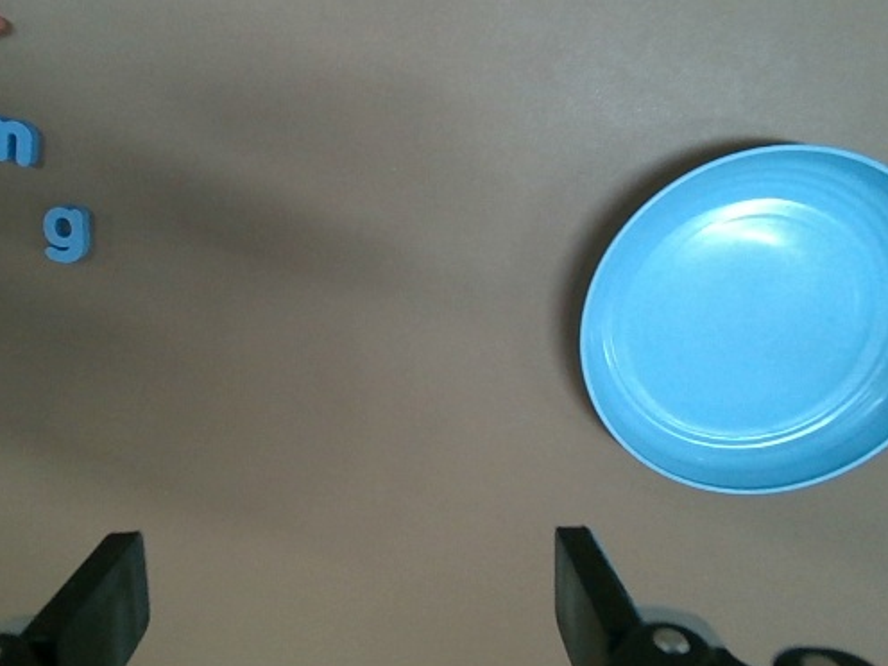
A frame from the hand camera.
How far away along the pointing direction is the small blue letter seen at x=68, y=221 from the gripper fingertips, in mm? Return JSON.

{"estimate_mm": 241}

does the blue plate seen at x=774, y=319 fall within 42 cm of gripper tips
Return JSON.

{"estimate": true}

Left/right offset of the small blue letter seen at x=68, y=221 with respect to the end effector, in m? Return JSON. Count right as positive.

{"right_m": -0.174}

